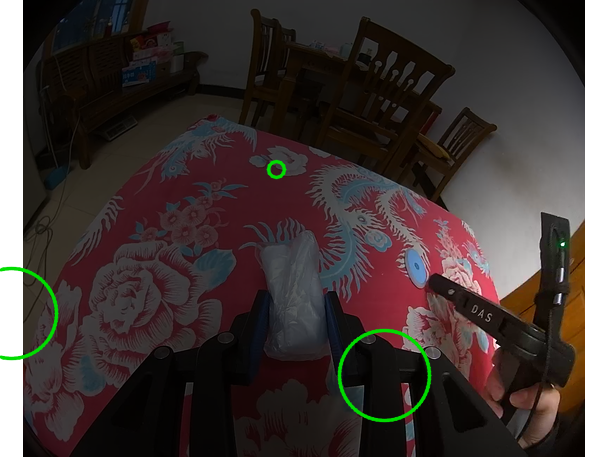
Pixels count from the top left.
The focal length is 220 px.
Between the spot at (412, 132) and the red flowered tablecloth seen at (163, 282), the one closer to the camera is the red flowered tablecloth seen at (163, 282).
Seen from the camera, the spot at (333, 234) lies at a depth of 21.6cm.
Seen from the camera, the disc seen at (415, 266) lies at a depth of 22.4cm.
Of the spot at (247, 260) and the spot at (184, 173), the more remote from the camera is the spot at (184, 173).
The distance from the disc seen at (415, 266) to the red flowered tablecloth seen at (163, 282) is 24.9cm.
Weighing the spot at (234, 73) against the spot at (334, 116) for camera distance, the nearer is the spot at (334, 116).
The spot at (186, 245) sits 15.7cm from the camera.
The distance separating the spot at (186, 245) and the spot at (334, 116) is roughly 90.3cm.
